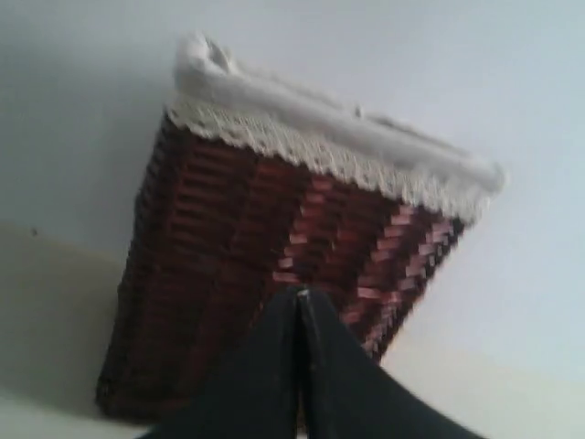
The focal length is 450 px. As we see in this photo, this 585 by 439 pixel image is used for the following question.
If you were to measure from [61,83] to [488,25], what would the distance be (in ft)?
1.861

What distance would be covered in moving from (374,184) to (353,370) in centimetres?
30.5

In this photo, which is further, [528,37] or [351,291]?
[528,37]

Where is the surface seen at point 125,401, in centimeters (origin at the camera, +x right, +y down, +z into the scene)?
(-15.2, 18.6, 41.8)

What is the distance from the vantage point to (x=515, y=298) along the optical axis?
77.5cm

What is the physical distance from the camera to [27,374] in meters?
0.445

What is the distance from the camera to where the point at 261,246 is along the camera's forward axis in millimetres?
376

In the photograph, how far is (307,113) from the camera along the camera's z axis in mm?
335

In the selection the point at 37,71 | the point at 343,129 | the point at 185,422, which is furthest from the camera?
the point at 37,71

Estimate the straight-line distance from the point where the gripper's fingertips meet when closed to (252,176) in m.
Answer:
0.238

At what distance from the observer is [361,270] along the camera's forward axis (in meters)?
0.412

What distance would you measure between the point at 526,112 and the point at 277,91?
0.480 metres

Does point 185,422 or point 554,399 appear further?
point 554,399

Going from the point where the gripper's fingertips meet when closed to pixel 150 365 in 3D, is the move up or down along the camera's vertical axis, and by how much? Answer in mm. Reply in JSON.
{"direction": "down", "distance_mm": 116}

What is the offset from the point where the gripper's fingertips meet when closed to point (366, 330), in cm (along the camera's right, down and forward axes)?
(7.3, 9.8, 32.9)

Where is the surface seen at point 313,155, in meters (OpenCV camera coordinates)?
(0.018, -0.035, 0.350)

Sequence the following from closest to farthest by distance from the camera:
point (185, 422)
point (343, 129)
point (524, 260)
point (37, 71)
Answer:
point (185, 422) → point (343, 129) → point (37, 71) → point (524, 260)

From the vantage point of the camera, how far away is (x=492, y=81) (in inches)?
24.97

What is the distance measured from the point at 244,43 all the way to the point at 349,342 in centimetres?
55.7

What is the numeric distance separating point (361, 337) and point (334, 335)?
1.255ft

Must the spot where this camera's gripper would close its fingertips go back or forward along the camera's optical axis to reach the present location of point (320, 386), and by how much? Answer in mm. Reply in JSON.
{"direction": "back", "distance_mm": 47}

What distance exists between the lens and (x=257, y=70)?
1.824 ft

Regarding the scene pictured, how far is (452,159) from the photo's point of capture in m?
0.380

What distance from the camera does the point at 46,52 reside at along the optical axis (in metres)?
0.574

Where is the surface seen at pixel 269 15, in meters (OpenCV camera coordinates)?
(-0.028, -0.236, 0.579)

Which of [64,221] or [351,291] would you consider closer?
[351,291]

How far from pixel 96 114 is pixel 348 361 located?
60.8cm
